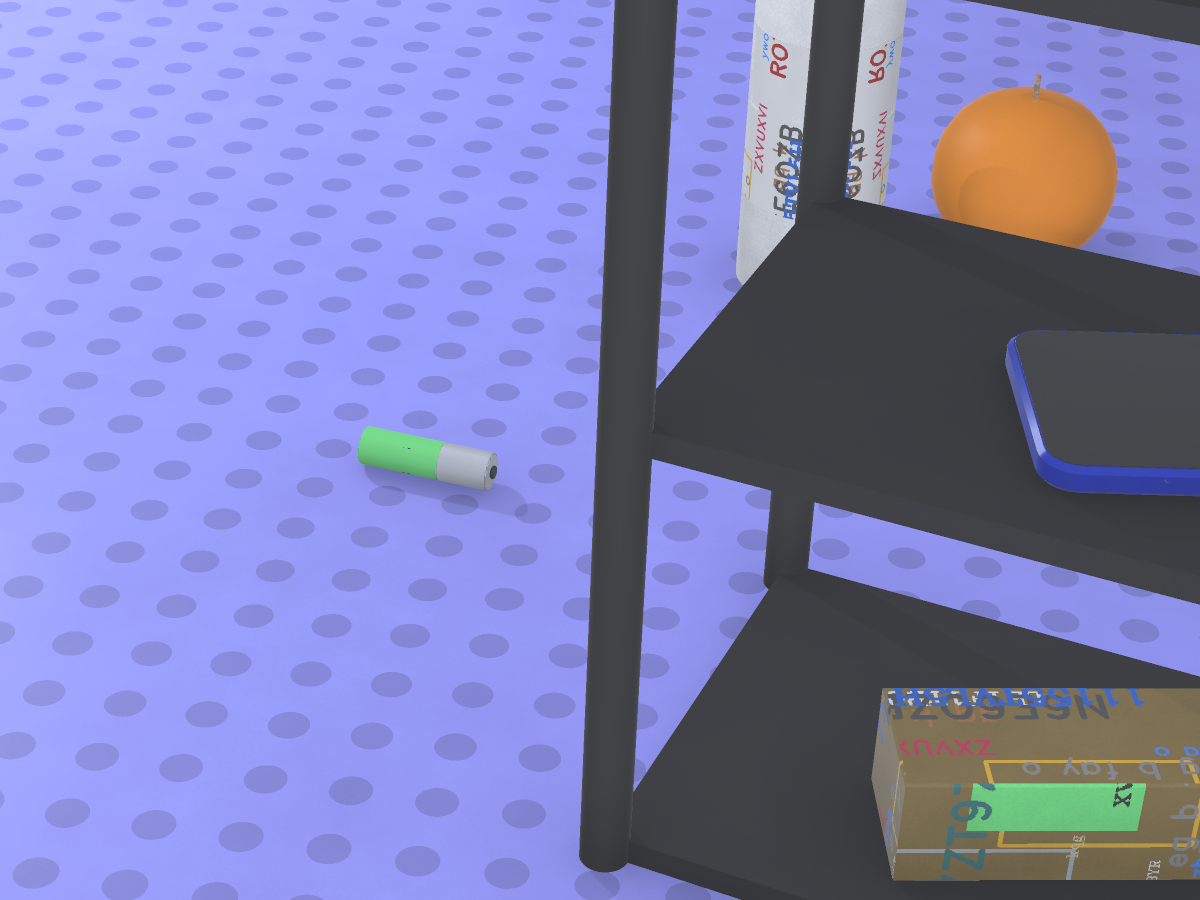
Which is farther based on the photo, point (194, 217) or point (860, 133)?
point (194, 217)

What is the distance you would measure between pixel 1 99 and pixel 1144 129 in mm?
549

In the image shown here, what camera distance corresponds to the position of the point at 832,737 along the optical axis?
2.493 feet

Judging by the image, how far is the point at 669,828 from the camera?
0.721 m

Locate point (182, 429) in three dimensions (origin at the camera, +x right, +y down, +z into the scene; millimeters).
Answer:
(-157, -8, 914)

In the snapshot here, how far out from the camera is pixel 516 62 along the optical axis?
3.989 ft

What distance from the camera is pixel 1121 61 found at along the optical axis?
1.245 metres

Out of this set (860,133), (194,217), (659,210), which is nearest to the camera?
(659,210)

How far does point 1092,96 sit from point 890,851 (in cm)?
59.9

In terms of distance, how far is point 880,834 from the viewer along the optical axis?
72.2 centimetres

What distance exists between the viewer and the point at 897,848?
69.8 centimetres

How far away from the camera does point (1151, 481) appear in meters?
0.618

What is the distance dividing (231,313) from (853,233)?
0.338 meters

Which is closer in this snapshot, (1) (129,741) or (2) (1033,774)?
(2) (1033,774)

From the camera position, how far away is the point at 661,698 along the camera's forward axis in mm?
787

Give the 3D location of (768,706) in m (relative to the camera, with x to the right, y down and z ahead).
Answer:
(0.054, 0.082, 0.772)

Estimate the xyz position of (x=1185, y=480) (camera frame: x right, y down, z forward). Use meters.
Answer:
(0.149, 0.008, 0.618)

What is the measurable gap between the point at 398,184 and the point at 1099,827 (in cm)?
51.6

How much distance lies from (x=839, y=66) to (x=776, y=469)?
16.2 cm

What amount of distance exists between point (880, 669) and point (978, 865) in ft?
0.335

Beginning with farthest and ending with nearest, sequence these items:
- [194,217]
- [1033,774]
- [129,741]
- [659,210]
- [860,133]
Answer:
1. [194,217]
2. [860,133]
3. [129,741]
4. [1033,774]
5. [659,210]

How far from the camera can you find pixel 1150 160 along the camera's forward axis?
3.758 feet
